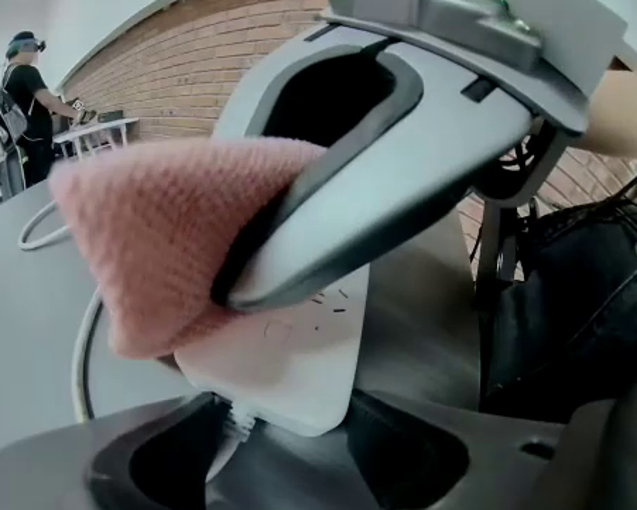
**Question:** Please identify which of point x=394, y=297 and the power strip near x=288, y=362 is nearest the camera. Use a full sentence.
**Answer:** In the comparison between point x=394, y=297 and the power strip near x=288, y=362, the closer to the camera is the power strip near x=288, y=362.

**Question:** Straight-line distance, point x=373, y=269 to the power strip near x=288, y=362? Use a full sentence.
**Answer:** Point x=373, y=269 and the power strip near x=288, y=362 sit about 14.1 cm from each other.

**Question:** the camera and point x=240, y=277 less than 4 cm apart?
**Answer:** No

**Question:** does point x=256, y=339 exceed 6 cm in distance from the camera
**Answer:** Yes

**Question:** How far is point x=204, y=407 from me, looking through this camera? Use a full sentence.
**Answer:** The range from the camera to point x=204, y=407 is 4.8 cm.

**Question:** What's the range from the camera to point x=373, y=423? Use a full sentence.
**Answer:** Measured from the camera, point x=373, y=423 is 4.7 cm away.

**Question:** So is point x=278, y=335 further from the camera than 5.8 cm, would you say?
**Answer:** Yes

